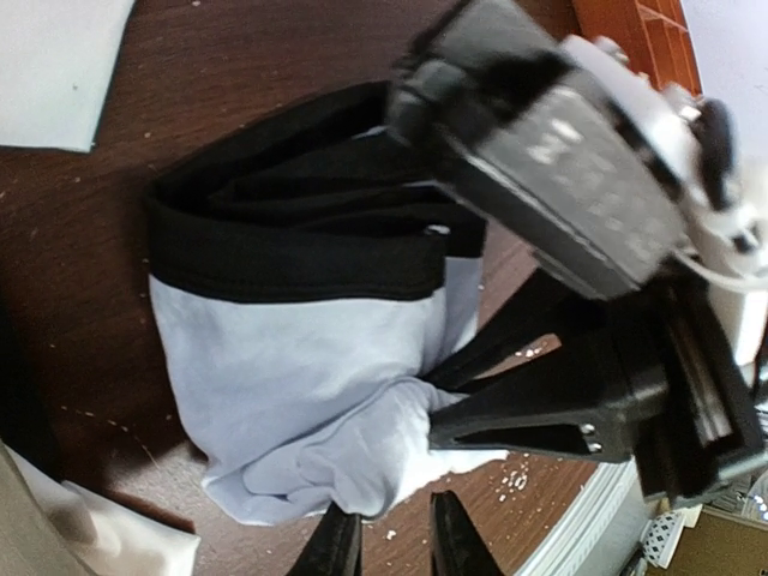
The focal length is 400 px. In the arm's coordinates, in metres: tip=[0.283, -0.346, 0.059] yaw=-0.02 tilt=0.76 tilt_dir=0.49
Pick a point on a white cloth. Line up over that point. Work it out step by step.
White cloth: pixel (115, 540)
Going straight down, the gripper lands at: (308, 442)
Error right in the picture ≈ -0.072 m
Error up in the picture ≈ -0.015 m
Picture right, in the arm's axes = (cos(yaw), sin(yaw)) = (cos(-0.02), sin(-0.02)) = (1.000, -0.020)
Picture up, in the arm's axes = (-sin(yaw), cos(yaw)) = (0.020, 1.000)
Move = error right * picture right + error up * picture up = -0.072 * (1.000, -0.020) + (-0.015) * (0.020, 1.000) = (-0.072, -0.014) m
Target = tip + move = (0.283, -0.346) + (-0.072, -0.014) = (0.211, -0.360) m
Length of the move = sqrt((-0.072)^2 + (-0.014)^2) = 0.073 m
Lined up before moving (within 0.02 m)? 0.073 >= 0.02, so no
